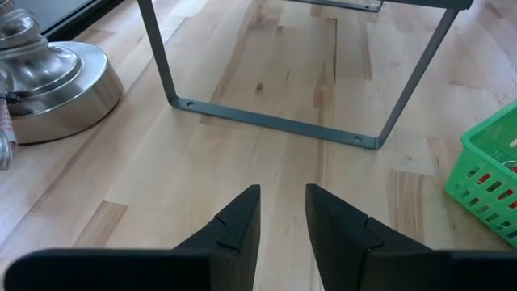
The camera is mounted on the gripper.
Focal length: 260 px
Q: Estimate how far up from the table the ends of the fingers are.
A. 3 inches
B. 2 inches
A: A
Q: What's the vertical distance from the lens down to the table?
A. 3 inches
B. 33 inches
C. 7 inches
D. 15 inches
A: C
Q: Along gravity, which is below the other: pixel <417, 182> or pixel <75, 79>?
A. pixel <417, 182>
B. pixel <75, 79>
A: A
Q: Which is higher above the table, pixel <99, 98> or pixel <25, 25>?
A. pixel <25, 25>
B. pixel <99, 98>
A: A
